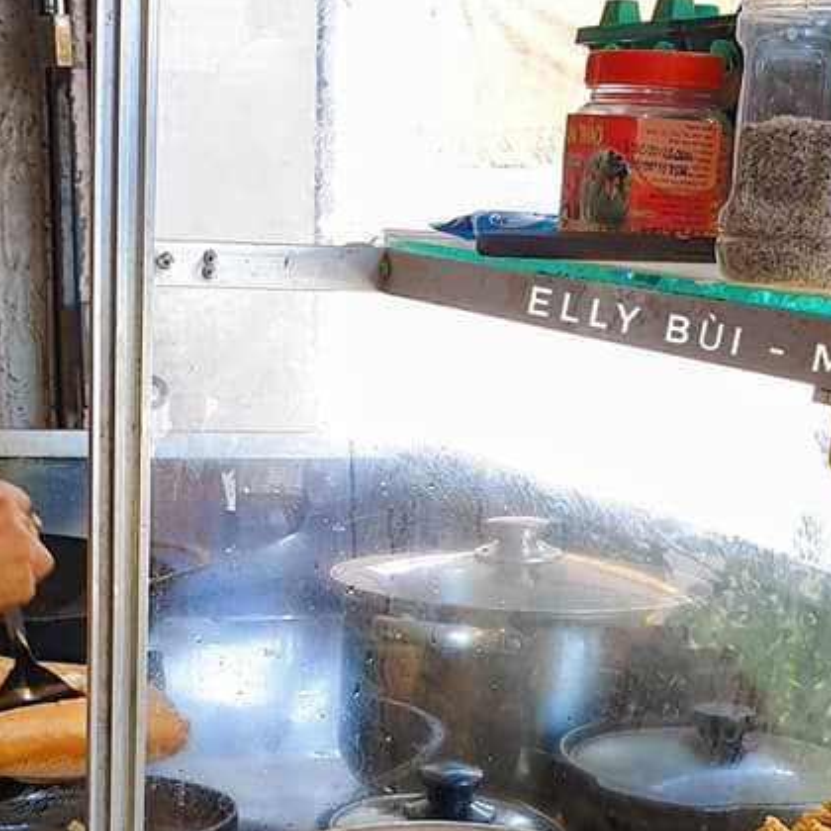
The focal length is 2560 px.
How long is the pot lid at x=511, y=576 in reality? Answer in centimeters. Digits only. 24
For this image, determine the depth of the pot lid at x=511, y=576. Answer in centimeters. Digits only. 172
